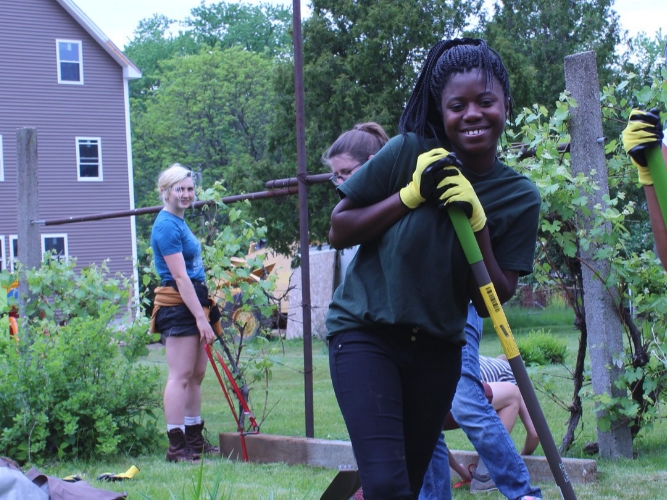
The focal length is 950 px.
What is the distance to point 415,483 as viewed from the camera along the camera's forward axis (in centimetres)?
268

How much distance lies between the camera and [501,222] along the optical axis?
2.67m

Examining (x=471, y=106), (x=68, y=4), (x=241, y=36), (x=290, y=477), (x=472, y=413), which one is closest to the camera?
(x=471, y=106)

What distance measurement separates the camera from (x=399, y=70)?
2069 cm

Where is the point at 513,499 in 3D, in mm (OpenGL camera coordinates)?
(704, -977, -3679)

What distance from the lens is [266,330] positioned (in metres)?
6.67

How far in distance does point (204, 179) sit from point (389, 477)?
41.1m

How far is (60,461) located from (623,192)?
3699 millimetres

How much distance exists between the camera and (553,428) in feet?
20.3

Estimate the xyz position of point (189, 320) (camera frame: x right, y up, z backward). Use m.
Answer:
(-0.86, -0.42, -5.82)

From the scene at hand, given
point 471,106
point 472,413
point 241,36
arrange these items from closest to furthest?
1. point 471,106
2. point 472,413
3. point 241,36

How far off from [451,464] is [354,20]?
683 inches

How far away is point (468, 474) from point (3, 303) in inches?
163

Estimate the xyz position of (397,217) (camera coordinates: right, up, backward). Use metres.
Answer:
(0.17, 0.09, -2.53)

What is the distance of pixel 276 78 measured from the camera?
72.0ft

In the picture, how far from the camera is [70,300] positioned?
301 inches

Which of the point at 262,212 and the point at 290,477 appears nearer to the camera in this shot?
the point at 290,477

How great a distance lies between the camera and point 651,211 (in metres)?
2.59

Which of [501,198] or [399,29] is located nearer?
[501,198]

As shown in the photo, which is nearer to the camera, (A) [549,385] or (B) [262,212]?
(A) [549,385]

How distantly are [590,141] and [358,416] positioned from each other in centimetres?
281

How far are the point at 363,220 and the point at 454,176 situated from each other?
0.92 ft

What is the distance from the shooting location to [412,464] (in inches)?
106
